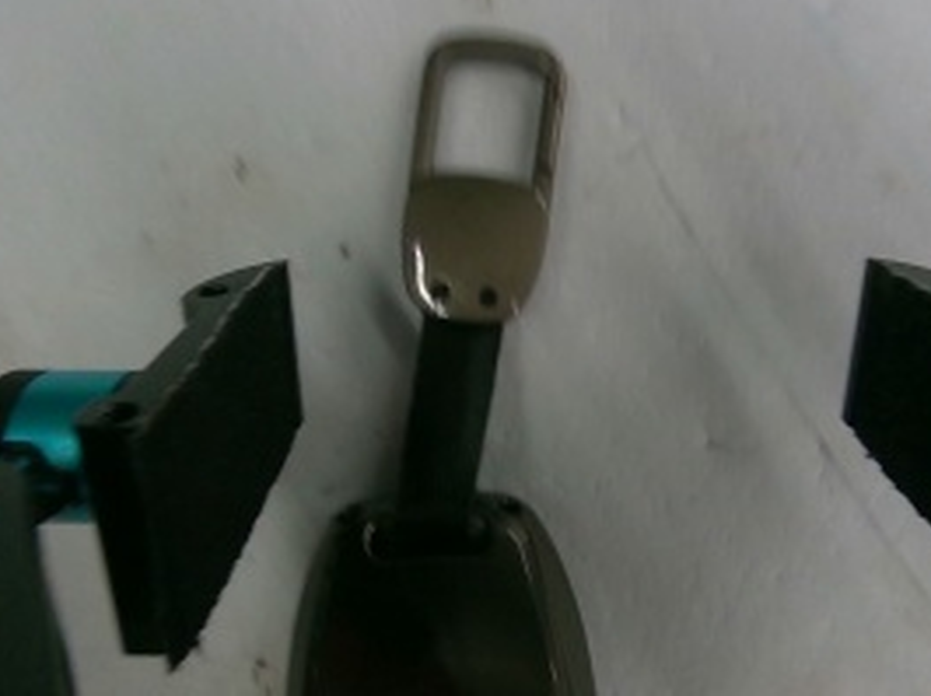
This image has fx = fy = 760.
The real-world length of the metal clip comes to approximately 4 centimeters.
The metal clip is roughly 2 centimeters across.
In camera coordinates, the metal clip has a depth of 11 centimeters.
